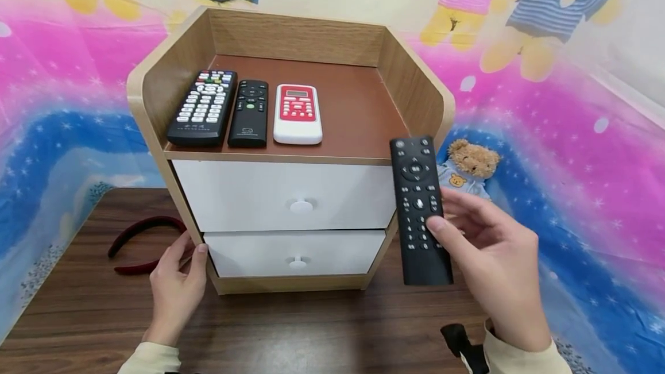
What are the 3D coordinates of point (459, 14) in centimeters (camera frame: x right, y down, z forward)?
(25.2, -38.0, 57.5)

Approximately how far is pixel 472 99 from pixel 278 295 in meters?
0.68

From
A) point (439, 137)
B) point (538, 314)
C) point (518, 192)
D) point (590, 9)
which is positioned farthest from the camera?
point (518, 192)

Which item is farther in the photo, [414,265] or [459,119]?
[459,119]

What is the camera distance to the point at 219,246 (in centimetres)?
43.9

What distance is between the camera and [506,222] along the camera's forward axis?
9.66 inches

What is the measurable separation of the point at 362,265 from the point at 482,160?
468 mm

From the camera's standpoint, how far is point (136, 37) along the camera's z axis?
0.52m

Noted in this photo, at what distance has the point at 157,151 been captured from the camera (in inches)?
11.05

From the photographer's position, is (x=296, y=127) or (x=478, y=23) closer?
(x=296, y=127)

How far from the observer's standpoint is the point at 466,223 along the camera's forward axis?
294 mm

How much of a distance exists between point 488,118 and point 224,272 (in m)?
0.75

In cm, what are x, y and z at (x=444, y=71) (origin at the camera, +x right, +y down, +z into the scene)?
(24.9, -28.7, 64.6)

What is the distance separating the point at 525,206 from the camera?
2.135ft

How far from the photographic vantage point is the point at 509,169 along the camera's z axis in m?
0.74

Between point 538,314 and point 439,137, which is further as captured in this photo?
point 439,137

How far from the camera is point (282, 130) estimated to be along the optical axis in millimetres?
320

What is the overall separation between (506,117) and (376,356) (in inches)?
26.93

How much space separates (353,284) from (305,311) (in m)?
0.11

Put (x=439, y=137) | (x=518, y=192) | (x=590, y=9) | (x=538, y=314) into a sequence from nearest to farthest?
(x=538, y=314) → (x=439, y=137) → (x=590, y=9) → (x=518, y=192)

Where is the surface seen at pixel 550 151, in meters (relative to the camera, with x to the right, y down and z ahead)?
(0.457, -0.082, 0.602)

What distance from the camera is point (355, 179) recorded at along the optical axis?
0.36 m

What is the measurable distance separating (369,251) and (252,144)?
0.980 feet
